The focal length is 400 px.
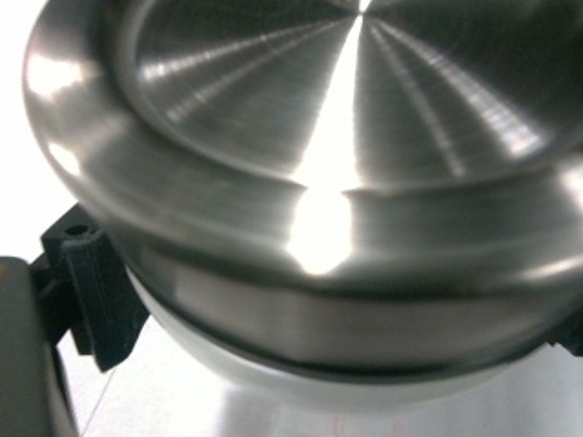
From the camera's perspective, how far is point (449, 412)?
15.8 centimetres

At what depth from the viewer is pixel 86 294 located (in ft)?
0.255

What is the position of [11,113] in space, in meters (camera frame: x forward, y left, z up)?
(0.220, 0.153, 0.058)

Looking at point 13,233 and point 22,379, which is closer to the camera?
point 22,379

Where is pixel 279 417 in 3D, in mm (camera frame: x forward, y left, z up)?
(155, 5, -78)

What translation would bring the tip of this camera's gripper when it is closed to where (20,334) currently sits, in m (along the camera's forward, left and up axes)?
(-0.049, 0.048, -0.022)

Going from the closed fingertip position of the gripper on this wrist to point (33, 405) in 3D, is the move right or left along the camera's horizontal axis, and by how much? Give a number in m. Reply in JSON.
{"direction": "left", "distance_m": 0.039}

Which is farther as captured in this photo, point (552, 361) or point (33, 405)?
point (552, 361)

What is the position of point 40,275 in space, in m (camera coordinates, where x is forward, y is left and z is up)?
(0.076, 0.048, -0.011)

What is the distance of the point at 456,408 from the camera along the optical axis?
159 millimetres

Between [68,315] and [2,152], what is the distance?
0.175 m

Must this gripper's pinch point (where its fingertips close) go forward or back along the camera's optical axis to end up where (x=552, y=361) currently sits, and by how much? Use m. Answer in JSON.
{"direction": "forward", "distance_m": 0.062}

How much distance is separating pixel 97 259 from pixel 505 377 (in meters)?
0.167

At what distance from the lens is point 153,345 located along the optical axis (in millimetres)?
166

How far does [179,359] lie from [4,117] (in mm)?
167

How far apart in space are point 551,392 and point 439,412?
50 mm

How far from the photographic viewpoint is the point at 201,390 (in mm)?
159

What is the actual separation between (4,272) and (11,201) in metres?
0.152

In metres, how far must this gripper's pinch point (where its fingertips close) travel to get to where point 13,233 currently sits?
0.159

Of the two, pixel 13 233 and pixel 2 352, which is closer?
pixel 2 352

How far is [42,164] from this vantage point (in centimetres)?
20.6

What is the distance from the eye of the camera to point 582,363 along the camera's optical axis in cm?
16.9

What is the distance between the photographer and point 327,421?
15.5cm

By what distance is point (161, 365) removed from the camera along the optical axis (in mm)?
162

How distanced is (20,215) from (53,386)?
17.1 cm
